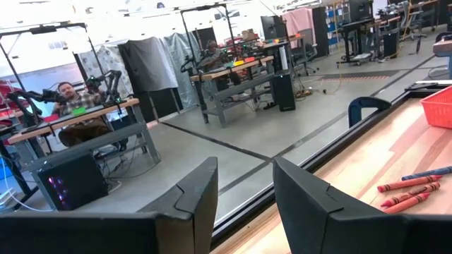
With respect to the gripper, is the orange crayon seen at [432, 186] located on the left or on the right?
Right.

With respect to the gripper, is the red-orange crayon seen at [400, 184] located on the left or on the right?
Right.

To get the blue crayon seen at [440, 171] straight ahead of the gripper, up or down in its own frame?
Down.

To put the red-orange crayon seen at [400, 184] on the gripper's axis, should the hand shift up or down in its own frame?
Down.

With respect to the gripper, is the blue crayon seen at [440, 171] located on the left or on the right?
Right.

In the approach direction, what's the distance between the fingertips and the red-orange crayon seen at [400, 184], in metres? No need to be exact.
About 0.19 metres.

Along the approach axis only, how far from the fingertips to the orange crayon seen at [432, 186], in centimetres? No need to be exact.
About 18 centimetres.

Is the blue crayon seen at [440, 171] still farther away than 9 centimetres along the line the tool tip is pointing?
Yes.

